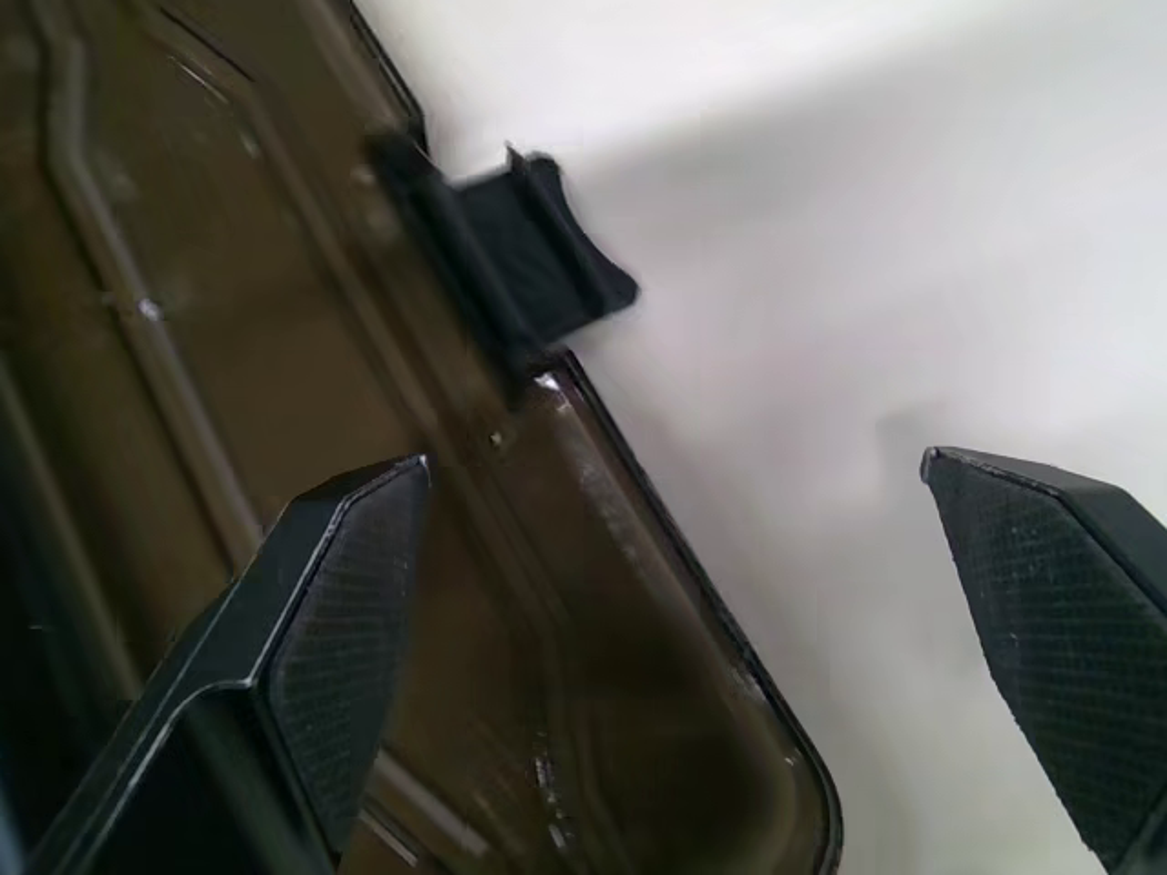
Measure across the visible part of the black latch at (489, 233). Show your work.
True size: about 2.7 cm
Edges: (436, 269), (563, 186)
Size in pixels = sqrt((563 - 436)^2 + (269 - 186)^2) = 152 px
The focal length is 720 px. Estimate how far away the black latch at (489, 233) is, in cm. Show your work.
Depth = focal length * true size / size in pixels = 720 * 2.7 / 152 = 12.8 cm
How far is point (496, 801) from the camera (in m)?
0.099
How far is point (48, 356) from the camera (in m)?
0.111
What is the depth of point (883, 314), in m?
0.127
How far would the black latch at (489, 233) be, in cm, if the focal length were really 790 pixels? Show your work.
Depth = focal length * true size / size in pixels = 790 * 2.7 / 152 = 14.0 cm
